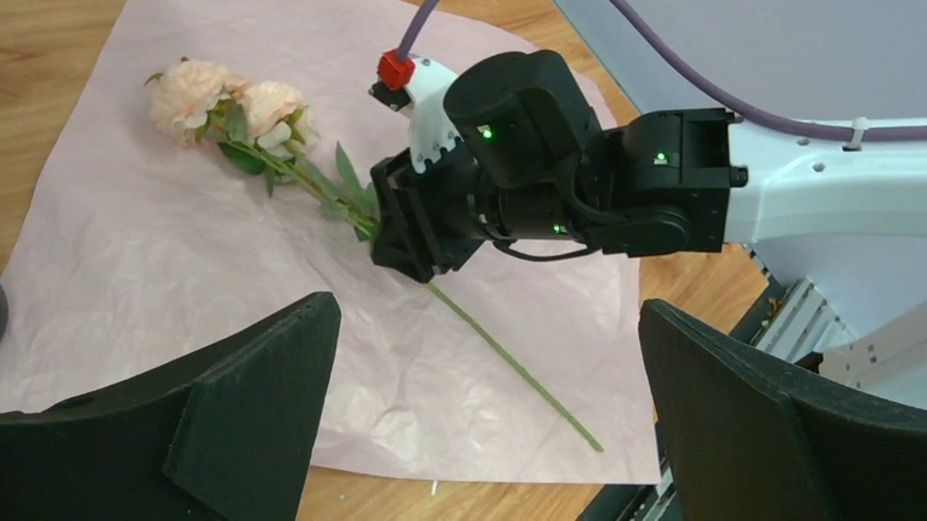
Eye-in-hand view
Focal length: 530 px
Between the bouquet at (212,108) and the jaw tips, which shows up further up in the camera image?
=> the bouquet at (212,108)
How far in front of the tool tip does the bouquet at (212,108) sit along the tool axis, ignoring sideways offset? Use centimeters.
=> 24.3 centimeters
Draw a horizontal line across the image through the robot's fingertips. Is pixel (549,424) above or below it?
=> below
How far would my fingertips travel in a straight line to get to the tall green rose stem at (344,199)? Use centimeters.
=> 35.9 centimeters
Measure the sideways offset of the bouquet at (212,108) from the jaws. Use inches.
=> 8.4 inches to the left
